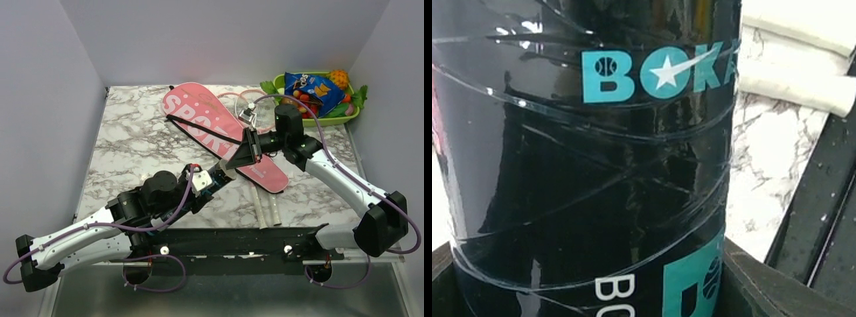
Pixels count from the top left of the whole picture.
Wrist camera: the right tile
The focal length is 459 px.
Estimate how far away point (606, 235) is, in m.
0.084
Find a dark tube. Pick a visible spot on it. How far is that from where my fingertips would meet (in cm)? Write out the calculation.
Where the fingertips would meet: pixel (595, 234), depth ≈ 14.9 cm
Dark tube: pixel (578, 125), depth ≈ 7.7 cm
Ahead = object depth - fingertip depth = 7.7 - 14.9 = -7.2 cm
Right of the fingertips ≈ 0.0 cm
Down from the fingertips ≈ -2.7 cm
Straight-line distance = √(ahead² + right² + down²) = √((-7.2)² + 0.0² + (-2.7)²) = 7.7 cm
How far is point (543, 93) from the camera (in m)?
0.076
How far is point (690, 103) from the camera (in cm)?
8.3
